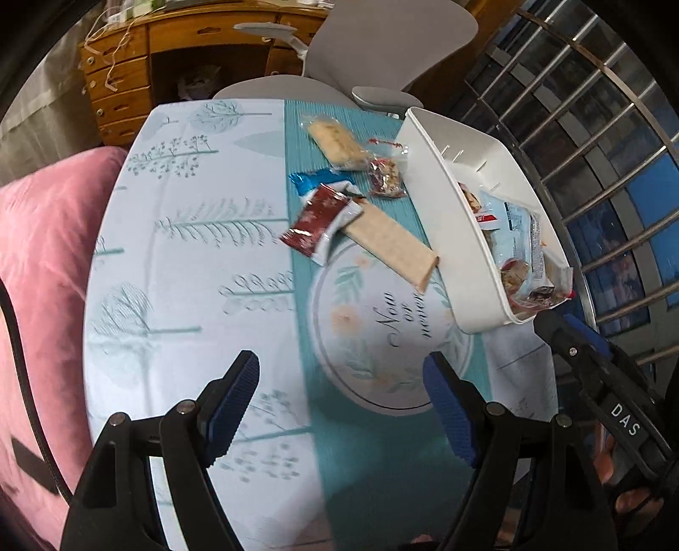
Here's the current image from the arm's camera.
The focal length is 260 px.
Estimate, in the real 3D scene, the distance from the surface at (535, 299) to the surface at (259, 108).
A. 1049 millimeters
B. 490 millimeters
B. 490 millimeters
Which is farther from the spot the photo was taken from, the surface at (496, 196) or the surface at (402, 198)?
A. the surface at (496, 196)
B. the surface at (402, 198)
A. the surface at (496, 196)
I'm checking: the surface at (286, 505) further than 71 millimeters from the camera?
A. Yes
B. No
A. Yes
